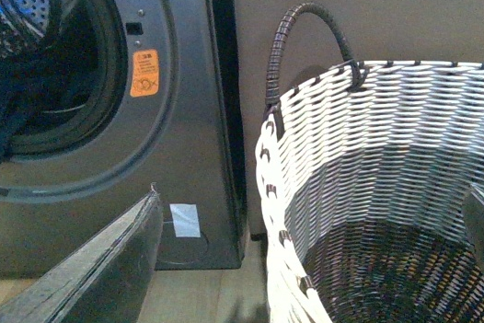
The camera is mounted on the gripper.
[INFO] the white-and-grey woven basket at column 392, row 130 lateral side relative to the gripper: right
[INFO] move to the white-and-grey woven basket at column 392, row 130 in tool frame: 12.7 cm to the right, 15.5 cm down, 28.0 cm forward
